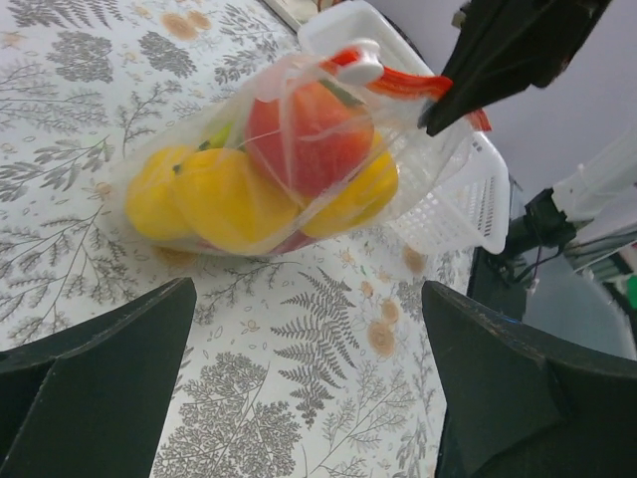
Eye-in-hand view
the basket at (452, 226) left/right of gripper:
Right.
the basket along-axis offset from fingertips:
22.9 centimetres.
